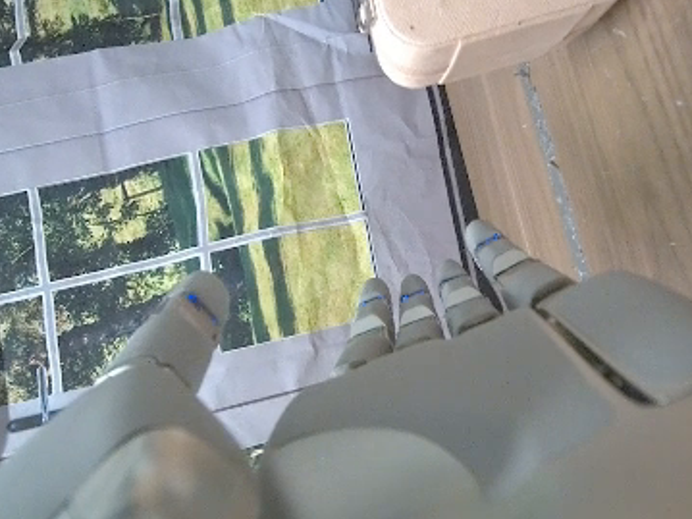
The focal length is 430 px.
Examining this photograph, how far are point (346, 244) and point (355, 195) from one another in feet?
0.187

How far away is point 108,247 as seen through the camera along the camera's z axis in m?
0.565

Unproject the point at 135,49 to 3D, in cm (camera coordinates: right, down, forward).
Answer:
(-26.8, -25.3, 59.1)

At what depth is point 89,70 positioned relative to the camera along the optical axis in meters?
0.590

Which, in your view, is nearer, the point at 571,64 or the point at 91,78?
the point at 571,64

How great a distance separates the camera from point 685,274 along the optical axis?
15.8 cm

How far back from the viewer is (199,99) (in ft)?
1.870

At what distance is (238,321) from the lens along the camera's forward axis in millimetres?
521

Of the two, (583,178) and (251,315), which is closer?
(583,178)

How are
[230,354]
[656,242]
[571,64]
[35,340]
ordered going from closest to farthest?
[656,242] → [571,64] → [230,354] → [35,340]

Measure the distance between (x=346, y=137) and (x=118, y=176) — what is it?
11.22 inches

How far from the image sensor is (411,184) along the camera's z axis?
1.766 feet

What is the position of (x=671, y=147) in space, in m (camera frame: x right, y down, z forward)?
(0.125, -0.039, 0.149)

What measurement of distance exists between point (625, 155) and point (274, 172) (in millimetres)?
422

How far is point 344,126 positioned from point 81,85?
1.105 feet

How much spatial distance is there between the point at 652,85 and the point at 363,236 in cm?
39.5

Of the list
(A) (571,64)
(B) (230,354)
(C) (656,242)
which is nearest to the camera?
(C) (656,242)

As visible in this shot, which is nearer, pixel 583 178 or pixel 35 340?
pixel 583 178

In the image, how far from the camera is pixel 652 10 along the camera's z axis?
0.141 meters

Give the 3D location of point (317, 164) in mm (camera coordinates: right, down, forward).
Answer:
(-33, -109, 544)

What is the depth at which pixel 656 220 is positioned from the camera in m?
0.168

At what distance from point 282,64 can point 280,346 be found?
32.5 cm

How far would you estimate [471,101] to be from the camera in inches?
16.78
